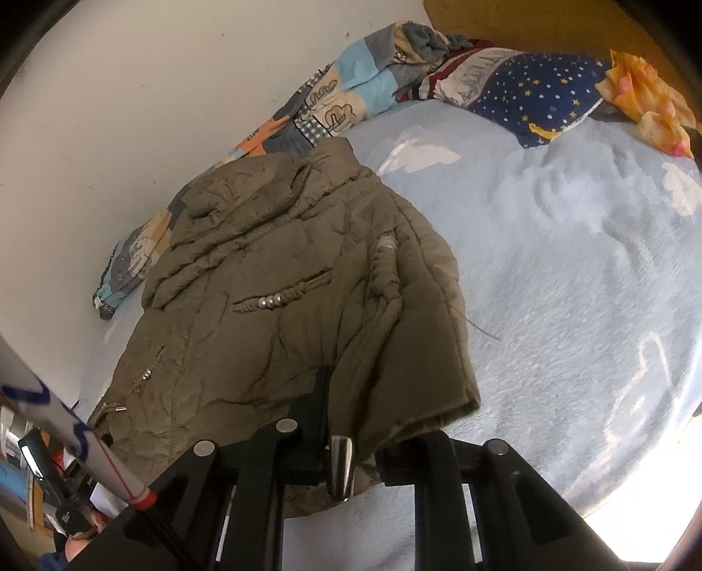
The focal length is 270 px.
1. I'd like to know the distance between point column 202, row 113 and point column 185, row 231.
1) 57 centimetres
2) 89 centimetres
2
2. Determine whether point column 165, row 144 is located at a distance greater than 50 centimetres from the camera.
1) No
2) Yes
2
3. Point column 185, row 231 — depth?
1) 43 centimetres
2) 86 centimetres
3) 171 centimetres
1
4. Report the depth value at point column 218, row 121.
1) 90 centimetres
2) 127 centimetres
1
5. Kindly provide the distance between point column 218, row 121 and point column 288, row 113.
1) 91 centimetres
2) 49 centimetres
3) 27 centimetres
2
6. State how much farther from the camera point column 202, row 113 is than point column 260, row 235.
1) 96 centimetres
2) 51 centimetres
2
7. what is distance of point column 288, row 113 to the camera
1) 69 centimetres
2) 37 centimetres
1
